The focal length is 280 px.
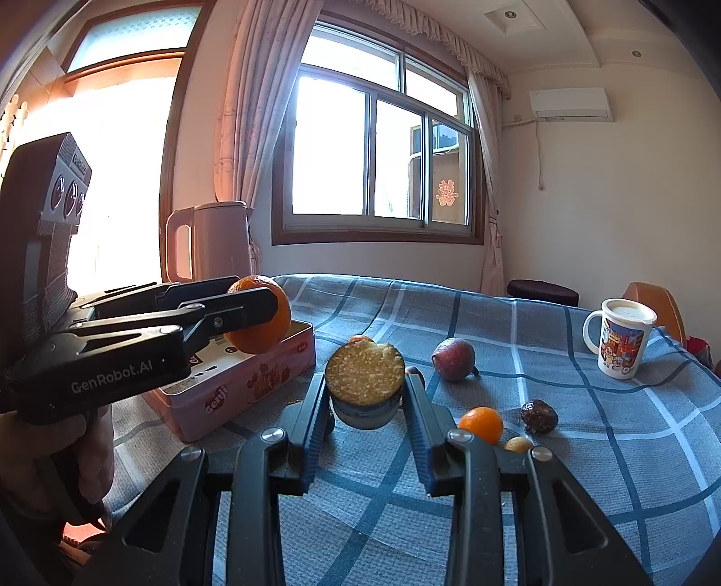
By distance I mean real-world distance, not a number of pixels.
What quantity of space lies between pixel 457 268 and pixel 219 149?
74.92 inches

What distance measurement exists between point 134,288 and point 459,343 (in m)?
0.309

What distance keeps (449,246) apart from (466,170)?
775 mm

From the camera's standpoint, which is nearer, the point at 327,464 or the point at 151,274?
the point at 327,464

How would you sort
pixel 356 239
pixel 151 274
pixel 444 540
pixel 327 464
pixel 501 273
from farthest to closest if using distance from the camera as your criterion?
pixel 501 273, pixel 356 239, pixel 151 274, pixel 327 464, pixel 444 540

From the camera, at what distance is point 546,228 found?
202.3 centimetres

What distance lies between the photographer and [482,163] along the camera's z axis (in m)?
2.070

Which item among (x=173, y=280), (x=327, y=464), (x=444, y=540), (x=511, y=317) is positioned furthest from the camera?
(x=173, y=280)

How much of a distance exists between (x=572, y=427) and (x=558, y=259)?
2.410m

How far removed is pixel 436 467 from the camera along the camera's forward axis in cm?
6.9

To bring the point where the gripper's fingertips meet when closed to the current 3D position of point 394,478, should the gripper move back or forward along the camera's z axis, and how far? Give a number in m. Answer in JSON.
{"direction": "forward", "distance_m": 0.043}

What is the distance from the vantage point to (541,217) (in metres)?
2.035

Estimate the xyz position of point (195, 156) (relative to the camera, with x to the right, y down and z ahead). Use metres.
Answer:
(-0.761, -0.697, 0.939)

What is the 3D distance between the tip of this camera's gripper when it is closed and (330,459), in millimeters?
101

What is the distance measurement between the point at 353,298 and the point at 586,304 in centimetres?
232.3

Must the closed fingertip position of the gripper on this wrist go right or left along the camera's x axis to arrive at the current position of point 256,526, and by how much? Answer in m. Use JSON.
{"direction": "left", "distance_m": 0.025}

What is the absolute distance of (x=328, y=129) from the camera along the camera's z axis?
1.362 metres

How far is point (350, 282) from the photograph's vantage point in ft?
1.862

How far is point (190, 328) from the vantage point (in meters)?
0.096

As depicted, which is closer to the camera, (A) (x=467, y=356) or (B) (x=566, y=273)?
(A) (x=467, y=356)

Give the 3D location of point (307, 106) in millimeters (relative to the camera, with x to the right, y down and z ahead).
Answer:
(-320, -1161, 1235)

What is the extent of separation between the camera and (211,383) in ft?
0.673

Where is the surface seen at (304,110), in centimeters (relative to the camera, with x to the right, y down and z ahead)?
(-33.2, -112.6, 123.3)

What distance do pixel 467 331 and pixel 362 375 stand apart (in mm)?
365

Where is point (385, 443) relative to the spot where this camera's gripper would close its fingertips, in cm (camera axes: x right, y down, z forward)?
(1.7, 7.3, 7.9)

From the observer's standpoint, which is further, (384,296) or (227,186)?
(227,186)

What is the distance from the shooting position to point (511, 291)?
1.931m
